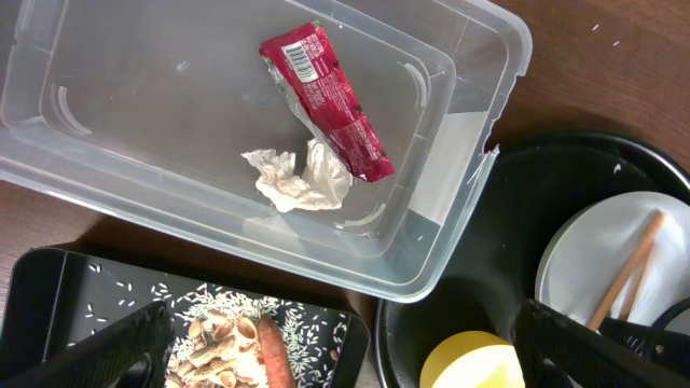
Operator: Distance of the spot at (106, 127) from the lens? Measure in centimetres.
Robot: 27.7
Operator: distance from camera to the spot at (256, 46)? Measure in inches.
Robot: 11.1
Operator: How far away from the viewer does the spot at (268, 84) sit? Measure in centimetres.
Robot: 28.8
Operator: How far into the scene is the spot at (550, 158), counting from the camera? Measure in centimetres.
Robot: 33.1
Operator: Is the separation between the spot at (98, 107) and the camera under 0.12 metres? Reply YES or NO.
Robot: NO
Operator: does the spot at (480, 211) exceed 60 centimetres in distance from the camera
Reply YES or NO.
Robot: NO
